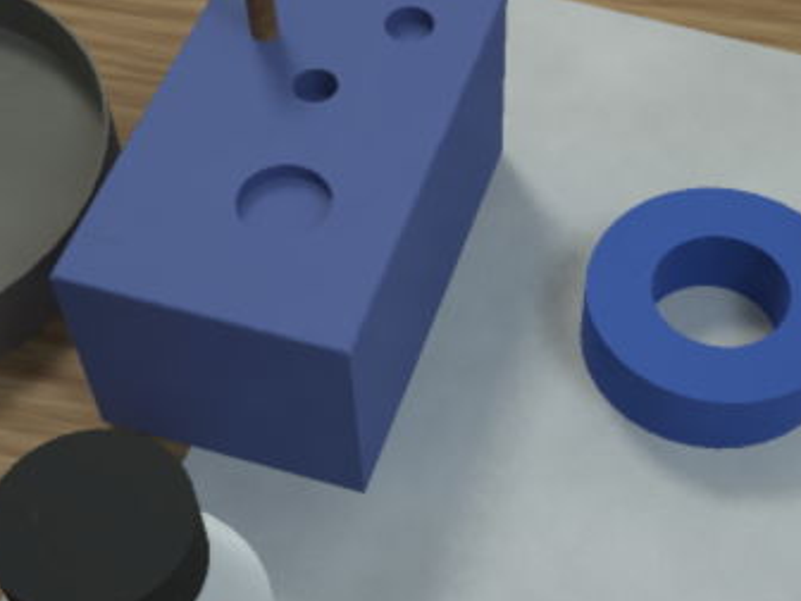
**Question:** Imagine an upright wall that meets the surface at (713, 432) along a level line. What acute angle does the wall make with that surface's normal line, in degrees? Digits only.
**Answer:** 90

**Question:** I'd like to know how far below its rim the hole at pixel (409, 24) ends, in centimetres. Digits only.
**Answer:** 0.5

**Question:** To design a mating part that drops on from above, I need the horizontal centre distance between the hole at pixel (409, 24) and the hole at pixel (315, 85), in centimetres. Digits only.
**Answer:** 2.8

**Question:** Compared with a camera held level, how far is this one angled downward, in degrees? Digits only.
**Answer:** 53

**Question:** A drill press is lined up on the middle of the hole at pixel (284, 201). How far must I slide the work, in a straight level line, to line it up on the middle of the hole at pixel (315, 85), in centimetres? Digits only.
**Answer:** 3.4

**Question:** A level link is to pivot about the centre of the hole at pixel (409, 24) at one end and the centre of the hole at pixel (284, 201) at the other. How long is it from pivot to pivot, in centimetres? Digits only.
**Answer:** 5.8

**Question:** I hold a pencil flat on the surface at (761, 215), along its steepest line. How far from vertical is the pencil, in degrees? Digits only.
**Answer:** 90

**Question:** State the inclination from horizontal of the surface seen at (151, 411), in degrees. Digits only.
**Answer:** 90

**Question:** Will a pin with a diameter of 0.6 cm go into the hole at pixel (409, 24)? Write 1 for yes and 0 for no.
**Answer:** 1

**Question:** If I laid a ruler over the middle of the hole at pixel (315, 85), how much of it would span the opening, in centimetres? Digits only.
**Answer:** 1.0

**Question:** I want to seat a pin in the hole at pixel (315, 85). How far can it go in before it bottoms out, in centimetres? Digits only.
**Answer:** 0.8

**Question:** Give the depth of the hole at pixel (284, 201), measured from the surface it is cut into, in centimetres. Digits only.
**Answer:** 0.4

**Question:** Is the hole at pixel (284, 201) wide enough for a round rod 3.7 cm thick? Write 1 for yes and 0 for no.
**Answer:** 0

